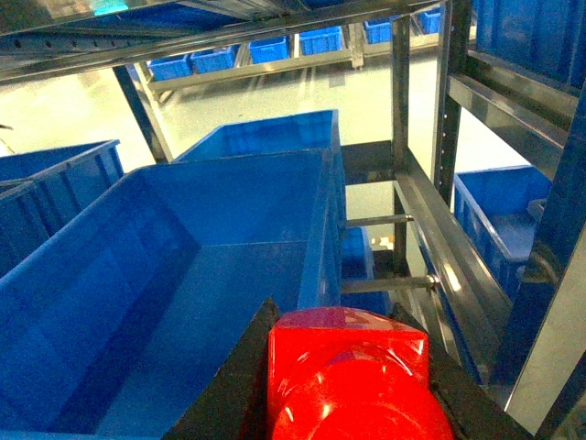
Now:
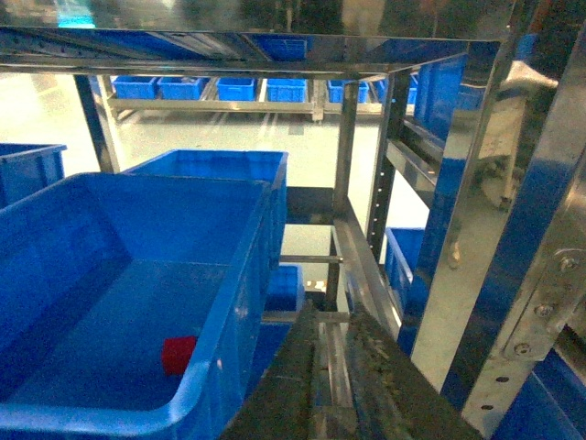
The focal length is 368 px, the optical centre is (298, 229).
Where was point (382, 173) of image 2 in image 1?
[445, 115]
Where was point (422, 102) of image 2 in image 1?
[486, 23]
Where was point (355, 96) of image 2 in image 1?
[406, 32]
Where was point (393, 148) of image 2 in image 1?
[457, 85]
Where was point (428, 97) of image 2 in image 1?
[495, 16]
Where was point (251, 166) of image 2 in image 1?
[301, 131]
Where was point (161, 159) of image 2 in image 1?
[210, 138]
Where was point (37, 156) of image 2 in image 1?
[95, 155]
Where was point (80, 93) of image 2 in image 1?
[121, 84]
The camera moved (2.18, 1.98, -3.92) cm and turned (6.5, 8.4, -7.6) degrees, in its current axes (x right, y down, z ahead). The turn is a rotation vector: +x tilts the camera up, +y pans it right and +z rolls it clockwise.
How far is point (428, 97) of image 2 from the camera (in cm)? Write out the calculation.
Same point in image 1: (495, 16)
Lens distortion: small
With the camera's turn undone = (495, 16) rotated by (-6.5, -8.4, 7.6) degrees = (443, 101)
Parallax in x = 443 - 428 = 15 px
Pixels from centre = 443 - 298 = 145 px
Depth = (focal length * move right - pixels from centre * move ahead) / parallax = (368 * 2.18 - 145 * (-3.92)) / 15 = (802.24 - (-568.4)) / 15 = 1370.64 / 15 = 91.4 cm
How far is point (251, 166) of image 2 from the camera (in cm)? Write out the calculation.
Same point in image 1: (301, 131)
Lens distortion: small
With the camera's turn undone = (301, 131) rotated by (-6.5, -8.4, 7.6) degrees = (257, 172)
Parallax in x = 257 - 251 = 6 px, too small to triangulate
Estimated depth ≈ 102.5 cm
